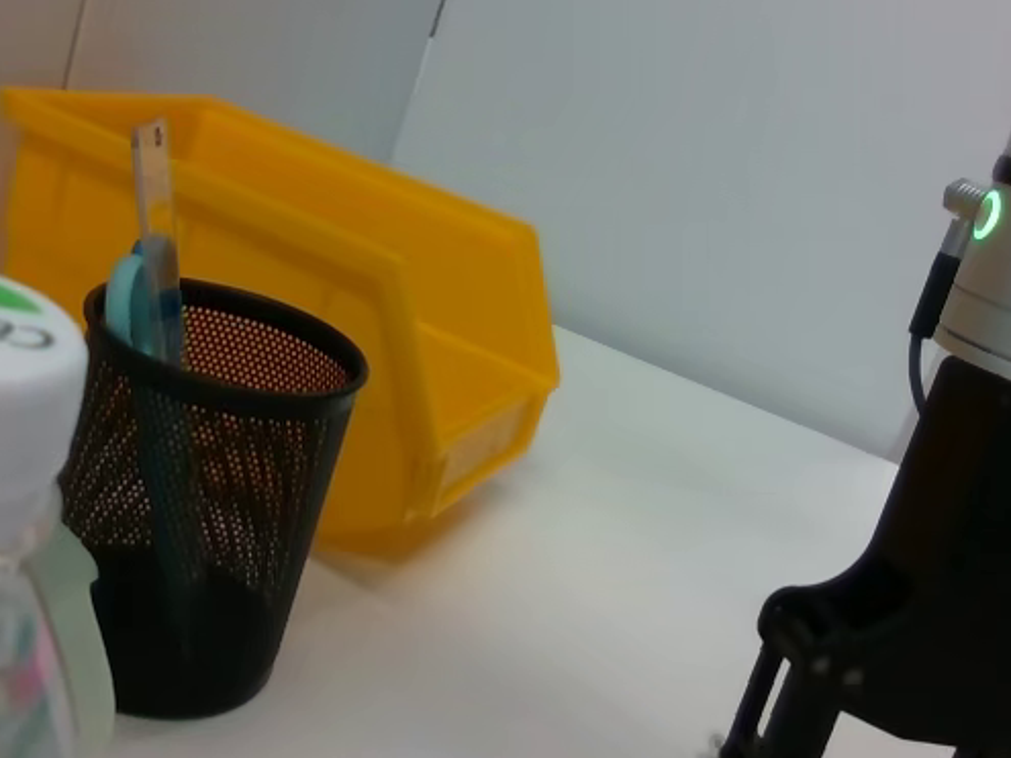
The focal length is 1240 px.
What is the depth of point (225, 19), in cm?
64.7
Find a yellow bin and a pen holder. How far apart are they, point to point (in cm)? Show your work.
Yellow bin: at (429, 276), depth ≈ 56.0 cm
Pen holder: at (197, 475), depth ≈ 32.9 cm
Difference across the image ≈ 9.2 cm
Depth difference = 56.0 - 32.9 = 23.1 cm
Straight-line distance = sqrt(difference across the image^2 + depth difference^2) = sqrt(9.2^2 + 23.1^2) = 24.9 cm
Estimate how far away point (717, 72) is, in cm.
82.2
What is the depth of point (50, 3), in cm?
52.4
